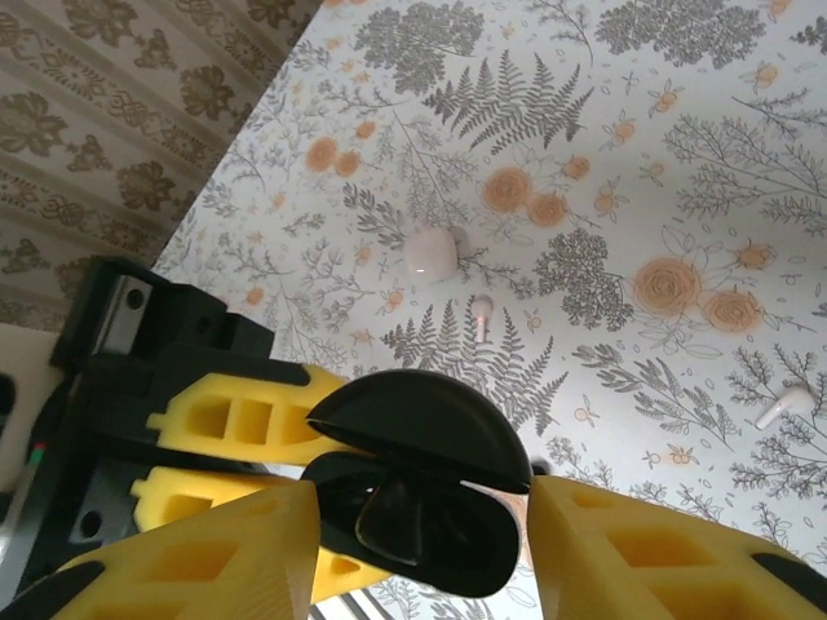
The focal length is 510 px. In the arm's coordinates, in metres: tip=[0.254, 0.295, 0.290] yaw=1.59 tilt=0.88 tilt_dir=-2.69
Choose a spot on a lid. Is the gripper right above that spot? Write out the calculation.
Lid: at (427, 423)
Spot straight below the gripper: (428, 501)
Offset right in the image ≈ 0.001 m
Offset up in the image ≈ 0.014 m
Image right, in the arm's axes = (cos(yaw), sin(yaw)) = (cos(1.59), sin(1.59)) = (-0.019, 1.000)
Image up, in the arm's axes = (-sin(yaw), cos(yaw)) = (-1.000, -0.019)
Move = offset right × image right + offset up × image up = 0.001 × (-0.019, 1.000) + 0.014 × (-1.000, -0.019) = (-0.014, 0.001) m
Goal = tip + move = (0.254, 0.295) + (-0.014, 0.001) = (0.240, 0.296) m
Length of the move = √((-0.014)² + 0.001²) = 0.014 m
Lined up (within 0.02 m)? 0.014 < 0.02, so yes
